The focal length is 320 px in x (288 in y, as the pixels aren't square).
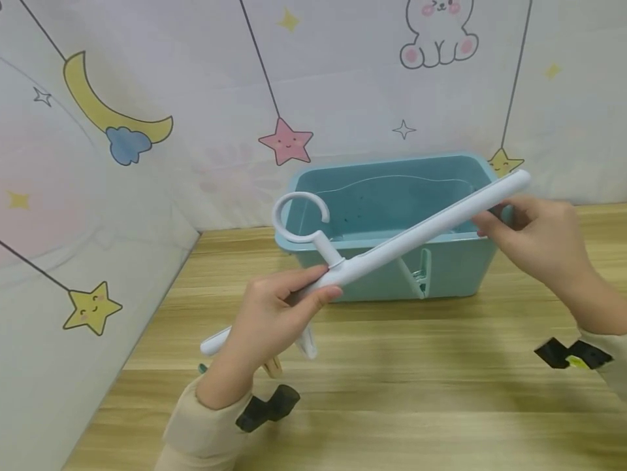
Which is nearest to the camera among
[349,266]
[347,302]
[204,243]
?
[349,266]

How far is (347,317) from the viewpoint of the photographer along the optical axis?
20.08 inches

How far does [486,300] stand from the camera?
0.477 meters

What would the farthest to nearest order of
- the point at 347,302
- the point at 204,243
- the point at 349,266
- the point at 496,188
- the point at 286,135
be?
1. the point at 204,243
2. the point at 286,135
3. the point at 347,302
4. the point at 349,266
5. the point at 496,188

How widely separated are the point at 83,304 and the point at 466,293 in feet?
1.890

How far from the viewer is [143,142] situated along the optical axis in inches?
24.76

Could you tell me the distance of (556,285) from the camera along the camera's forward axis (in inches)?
10.42

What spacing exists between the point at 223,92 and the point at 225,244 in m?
0.341

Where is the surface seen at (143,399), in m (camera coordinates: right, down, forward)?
(-0.243, 0.263, 0.484)

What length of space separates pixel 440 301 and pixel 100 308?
0.525 m

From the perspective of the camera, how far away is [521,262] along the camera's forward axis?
10.96 inches

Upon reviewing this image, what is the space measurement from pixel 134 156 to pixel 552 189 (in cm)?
80.5

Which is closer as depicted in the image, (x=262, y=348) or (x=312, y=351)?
(x=262, y=348)

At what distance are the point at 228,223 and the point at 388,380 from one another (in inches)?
19.84

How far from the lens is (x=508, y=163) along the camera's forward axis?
22.89 inches

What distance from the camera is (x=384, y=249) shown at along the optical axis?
0.292 meters

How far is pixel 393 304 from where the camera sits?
0.504m

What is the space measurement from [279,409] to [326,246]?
0.621 feet

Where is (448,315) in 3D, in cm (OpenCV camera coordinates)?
(20.6, 13.6, 47.3)

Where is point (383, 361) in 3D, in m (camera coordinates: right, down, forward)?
(0.099, 0.196, 0.441)

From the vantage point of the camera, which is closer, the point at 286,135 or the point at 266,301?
the point at 266,301

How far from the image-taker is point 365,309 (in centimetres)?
50.9

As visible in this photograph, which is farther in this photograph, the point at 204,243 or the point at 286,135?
the point at 204,243
